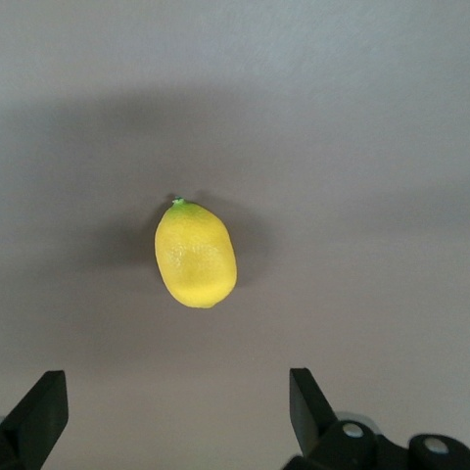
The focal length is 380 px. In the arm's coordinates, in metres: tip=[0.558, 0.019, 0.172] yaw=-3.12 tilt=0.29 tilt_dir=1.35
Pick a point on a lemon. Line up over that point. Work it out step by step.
Lemon: at (196, 259)
Spot straight below the gripper: (200, 244)
Error right in the image ~ -0.003 m
Error up in the image ~ -0.011 m
Image right, in the arm's axes = (cos(yaw), sin(yaw)) = (cos(-3.12), sin(-3.12)) = (-1.000, -0.022)
Image up, in the arm's axes = (-sin(yaw), cos(yaw)) = (0.022, -1.000)
Move = error right * image right + error up * image up = -0.003 * (-1.000, -0.022) + (-0.011) * (0.022, -1.000) = (0.003, 0.011) m
Goal = tip + move = (0.558, 0.019) + (0.003, 0.011) = (0.561, 0.030) m
Length of the move = sqrt(0.003**2 + 0.011**2) = 0.011 m
Lined up before moving (within 0.02 m)? 0.011 < 0.02, so yes
